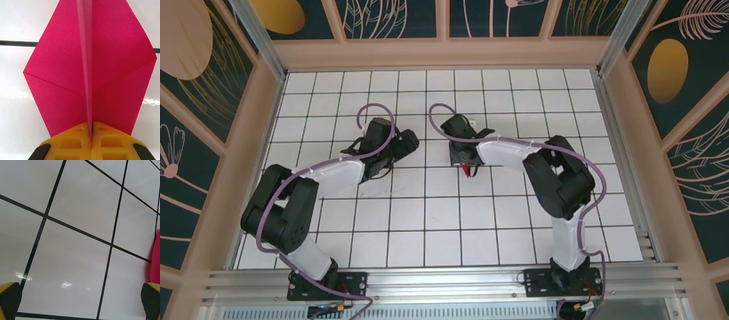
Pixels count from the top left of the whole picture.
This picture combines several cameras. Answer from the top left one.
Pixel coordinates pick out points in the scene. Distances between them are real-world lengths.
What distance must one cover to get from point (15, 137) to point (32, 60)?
2.50 inches

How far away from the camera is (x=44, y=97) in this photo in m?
0.106

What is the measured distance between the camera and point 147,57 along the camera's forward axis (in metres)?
0.101

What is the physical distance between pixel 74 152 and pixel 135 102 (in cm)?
6.5

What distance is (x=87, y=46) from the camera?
10.5cm

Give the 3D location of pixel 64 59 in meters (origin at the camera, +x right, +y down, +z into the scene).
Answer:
(-0.012, -0.016, 0.105)

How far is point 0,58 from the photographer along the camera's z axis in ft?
0.369

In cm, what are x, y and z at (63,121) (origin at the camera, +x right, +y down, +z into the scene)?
(-1.3, 3.3, 10.4)

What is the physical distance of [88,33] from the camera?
0.104m

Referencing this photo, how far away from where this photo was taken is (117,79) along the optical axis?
0.100 meters

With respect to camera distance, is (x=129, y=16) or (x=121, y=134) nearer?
(x=121, y=134)

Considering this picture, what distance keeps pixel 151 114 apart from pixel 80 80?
0.063m

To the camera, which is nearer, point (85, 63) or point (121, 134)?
point (121, 134)

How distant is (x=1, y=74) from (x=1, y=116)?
3.4cm

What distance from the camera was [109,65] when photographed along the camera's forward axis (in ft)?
0.332

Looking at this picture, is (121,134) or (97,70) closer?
(121,134)

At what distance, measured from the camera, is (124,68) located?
0.329 feet
